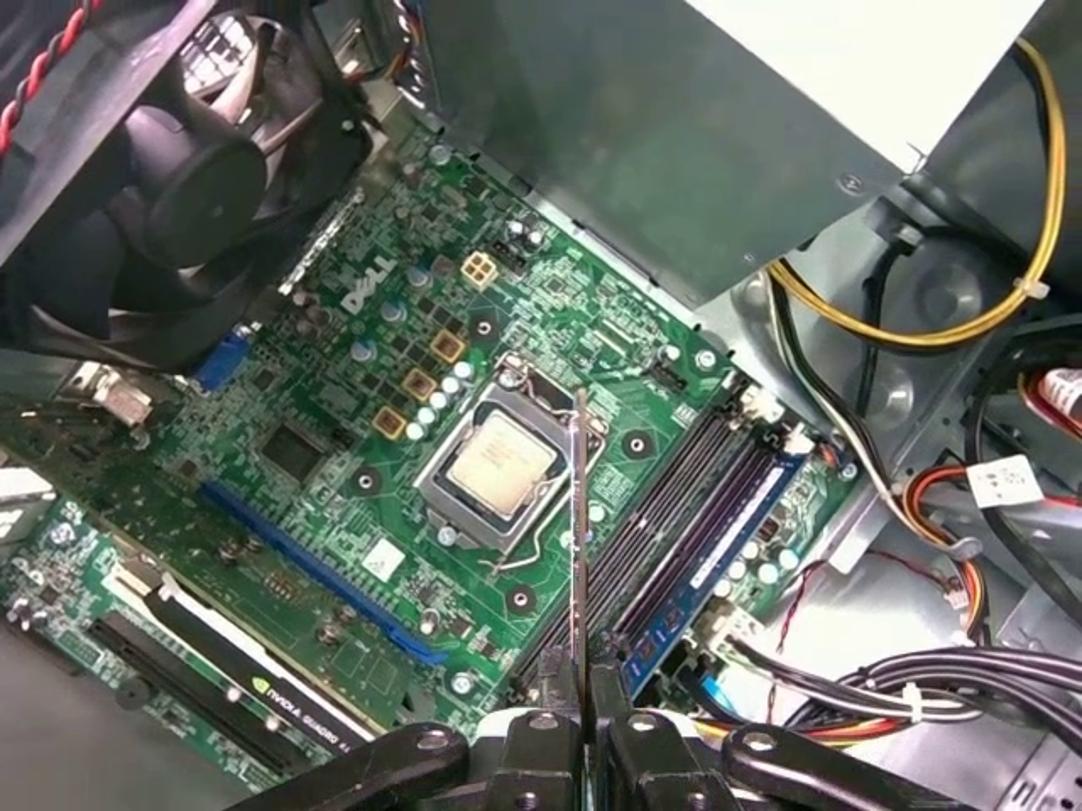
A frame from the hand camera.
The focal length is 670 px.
<question>What's the straight distance from the square metal CPU socket at pixel (497, 472) over to the black fan at pixel (186, 215)? Reply in plain English.</question>
<answer>About 5.5 inches.</answer>
<question>What's the actual width across the square metal CPU socket at pixel (497, 472)? Reply in plain English.</question>
<answer>It's about 1.8 inches across.</answer>
<question>distance from camera to the square metal CPU socket at pixel (497, 472)? Reply in plain English.</question>
<answer>It's roughly 10.1 inches from the lens.</answer>
